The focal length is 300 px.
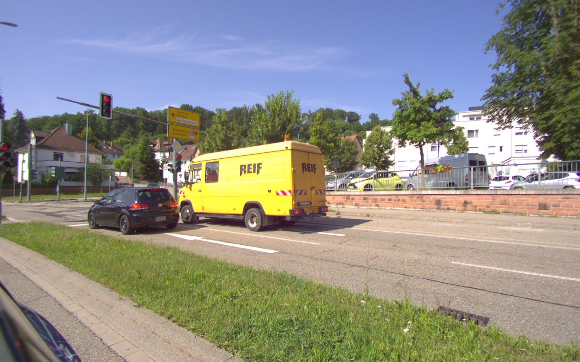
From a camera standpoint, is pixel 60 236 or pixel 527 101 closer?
pixel 60 236

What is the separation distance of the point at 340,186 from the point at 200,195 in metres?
8.85

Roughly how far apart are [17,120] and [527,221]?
92.5 metres

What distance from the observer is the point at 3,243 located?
765cm

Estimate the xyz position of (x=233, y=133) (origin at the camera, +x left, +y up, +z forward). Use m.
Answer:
(5.62, 4.94, 32.56)

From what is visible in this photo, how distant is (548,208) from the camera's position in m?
11.5

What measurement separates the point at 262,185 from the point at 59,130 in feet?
205

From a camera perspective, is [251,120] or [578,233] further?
[251,120]

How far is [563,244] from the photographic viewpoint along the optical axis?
6976 millimetres

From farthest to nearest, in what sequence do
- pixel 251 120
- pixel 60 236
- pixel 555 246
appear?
pixel 251 120
pixel 60 236
pixel 555 246

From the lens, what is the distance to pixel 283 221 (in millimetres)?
10848

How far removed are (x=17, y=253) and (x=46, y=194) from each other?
46666 millimetres

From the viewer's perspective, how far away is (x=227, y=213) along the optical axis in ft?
34.4

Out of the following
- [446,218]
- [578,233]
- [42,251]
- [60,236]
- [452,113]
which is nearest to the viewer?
[42,251]

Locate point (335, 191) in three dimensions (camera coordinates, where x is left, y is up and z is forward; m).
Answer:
(-2.91, -0.63, 17.58)

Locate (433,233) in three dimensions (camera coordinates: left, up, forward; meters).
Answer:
(-4.30, -1.53, 8.78)

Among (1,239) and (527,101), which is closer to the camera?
(1,239)

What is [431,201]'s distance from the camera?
1422cm

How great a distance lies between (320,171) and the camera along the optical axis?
10115 millimetres

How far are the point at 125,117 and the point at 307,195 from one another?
13.2 metres

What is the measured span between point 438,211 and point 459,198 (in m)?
1.06

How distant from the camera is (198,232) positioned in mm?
9872

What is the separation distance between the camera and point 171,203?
10.0 m
